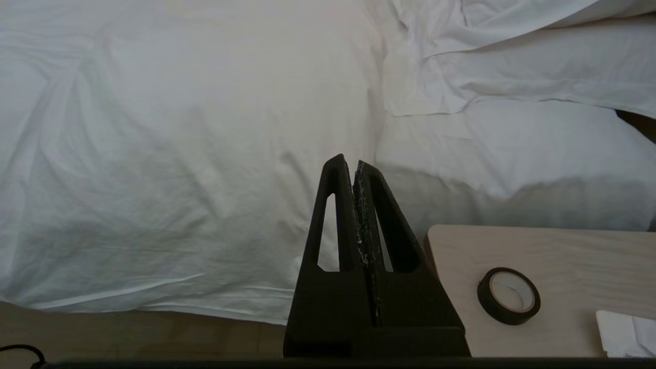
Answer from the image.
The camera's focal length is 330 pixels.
Is the spot at pixel x=525, y=153 out past 22 cm from the camera? (Y/N)
Y

Is the spot at pixel x=169, y=69 out past 79 cm from the camera? (Y/N)
N

Is the spot at pixel x=581, y=236 out past 80 cm from the camera? (Y/N)
N

Is the spot at pixel x=229, y=161 out past 50 cm from the camera? (Y/N)
N

